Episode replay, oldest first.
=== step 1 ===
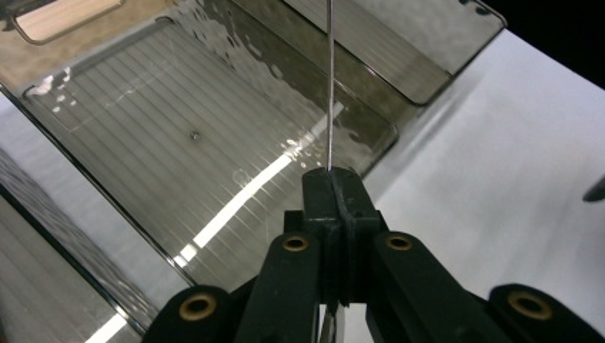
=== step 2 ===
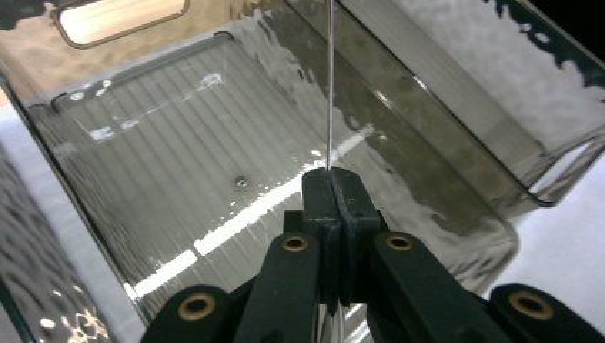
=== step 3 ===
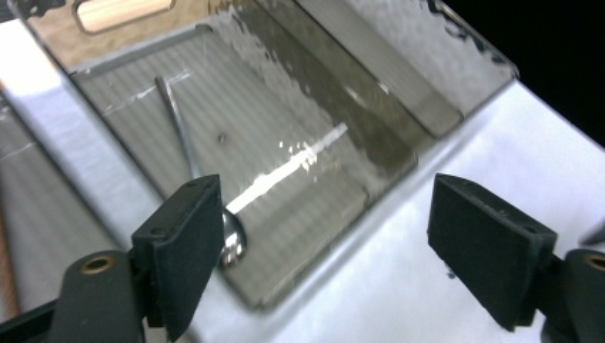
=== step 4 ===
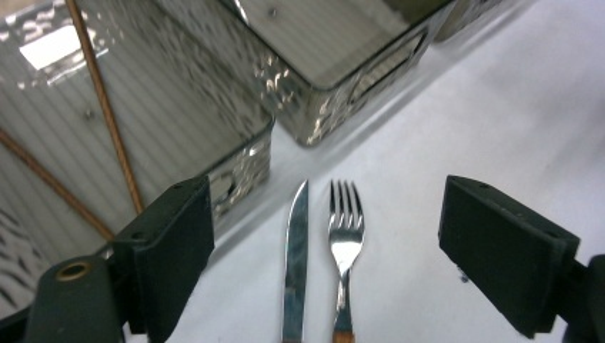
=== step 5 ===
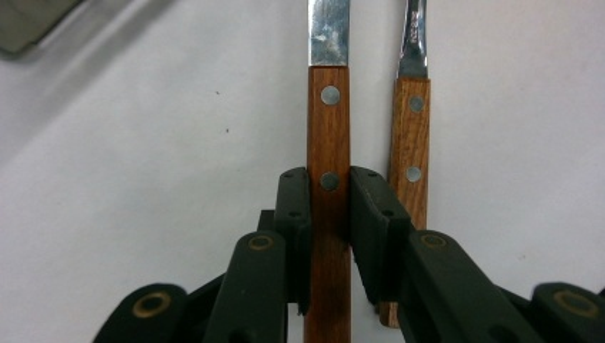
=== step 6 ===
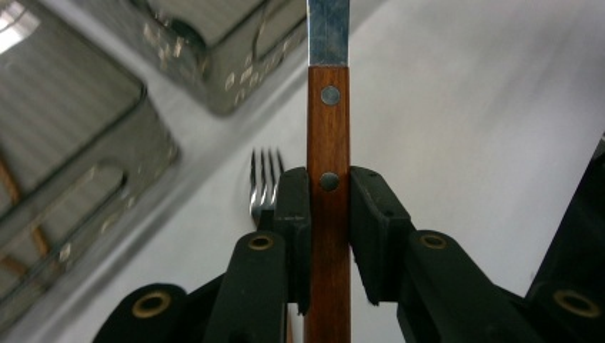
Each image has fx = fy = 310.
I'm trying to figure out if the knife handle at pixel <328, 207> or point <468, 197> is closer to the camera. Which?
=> knife handle at pixel <328, 207>
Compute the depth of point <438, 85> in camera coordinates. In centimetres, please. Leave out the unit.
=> 25.0
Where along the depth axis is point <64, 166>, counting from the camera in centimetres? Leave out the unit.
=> 12.1
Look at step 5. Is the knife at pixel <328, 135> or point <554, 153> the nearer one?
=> knife at pixel <328, 135>
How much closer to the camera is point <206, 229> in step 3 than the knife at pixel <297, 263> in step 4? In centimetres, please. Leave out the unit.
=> 12.6
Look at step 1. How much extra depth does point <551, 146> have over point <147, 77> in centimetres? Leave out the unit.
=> 4.4
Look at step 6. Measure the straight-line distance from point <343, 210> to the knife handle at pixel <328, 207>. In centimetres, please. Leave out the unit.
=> 0.4
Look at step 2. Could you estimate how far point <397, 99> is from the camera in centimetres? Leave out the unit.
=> 19.9
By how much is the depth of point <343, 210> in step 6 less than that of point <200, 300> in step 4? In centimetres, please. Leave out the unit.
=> 11.0
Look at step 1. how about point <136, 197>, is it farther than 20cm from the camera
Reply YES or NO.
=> YES
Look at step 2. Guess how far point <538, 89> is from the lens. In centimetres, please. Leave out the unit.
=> 26.9
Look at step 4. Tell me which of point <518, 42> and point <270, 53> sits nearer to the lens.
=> point <270, 53>
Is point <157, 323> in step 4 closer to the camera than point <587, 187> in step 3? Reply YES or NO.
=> YES
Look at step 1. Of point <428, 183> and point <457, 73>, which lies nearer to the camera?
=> point <457, 73>
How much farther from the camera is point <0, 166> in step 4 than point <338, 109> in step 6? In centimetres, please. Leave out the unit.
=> 13.2
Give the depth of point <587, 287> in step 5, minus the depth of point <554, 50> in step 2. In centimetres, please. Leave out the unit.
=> -11.3
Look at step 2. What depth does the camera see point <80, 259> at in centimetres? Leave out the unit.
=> 18.1
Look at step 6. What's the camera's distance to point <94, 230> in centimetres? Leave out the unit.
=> 17.2
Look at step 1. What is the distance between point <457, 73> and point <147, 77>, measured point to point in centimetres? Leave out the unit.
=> 26.8
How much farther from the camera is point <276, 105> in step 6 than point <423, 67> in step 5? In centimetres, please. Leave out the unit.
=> 10.4
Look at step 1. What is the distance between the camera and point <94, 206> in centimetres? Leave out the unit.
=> 23.0
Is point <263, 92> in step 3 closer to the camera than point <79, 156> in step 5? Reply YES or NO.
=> NO
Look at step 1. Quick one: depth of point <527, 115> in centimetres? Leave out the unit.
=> 33.9
